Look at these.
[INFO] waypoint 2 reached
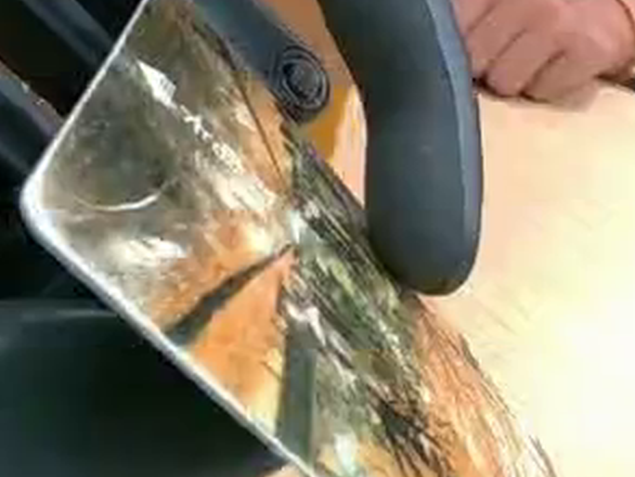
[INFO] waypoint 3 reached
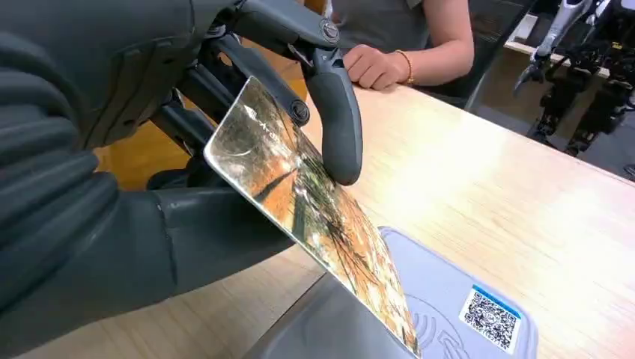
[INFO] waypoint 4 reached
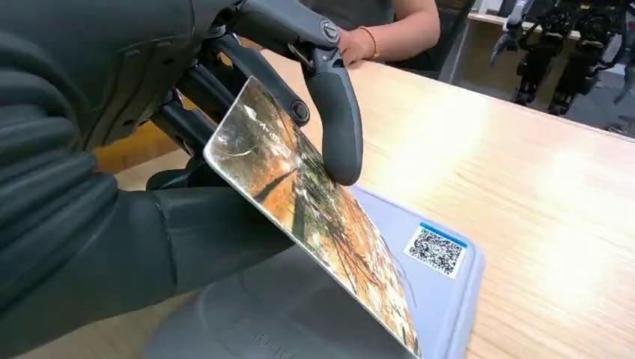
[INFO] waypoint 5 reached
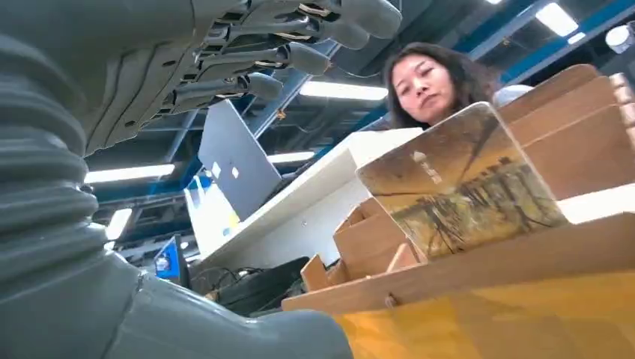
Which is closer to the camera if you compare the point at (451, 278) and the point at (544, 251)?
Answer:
Of the point at (451, 278) and the point at (544, 251), the camera is closer to the point at (544, 251).
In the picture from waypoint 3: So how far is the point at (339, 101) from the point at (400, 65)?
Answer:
Going straight from the point at (339, 101) to the point at (400, 65) covers 0.413 metres.
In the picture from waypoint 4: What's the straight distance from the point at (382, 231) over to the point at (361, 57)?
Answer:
The estimated distance from the point at (361, 57) to the point at (382, 231) is 0.424 metres.
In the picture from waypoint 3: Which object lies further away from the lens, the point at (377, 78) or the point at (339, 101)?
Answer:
Looking at the point at (377, 78) and the point at (339, 101), the one further back is the point at (377, 78).
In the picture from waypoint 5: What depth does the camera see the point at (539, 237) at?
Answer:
The camera sees the point at (539, 237) at a depth of 0.104 metres.
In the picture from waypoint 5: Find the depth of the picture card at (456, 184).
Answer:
The range from the camera to the picture card at (456, 184) is 0.109 metres.
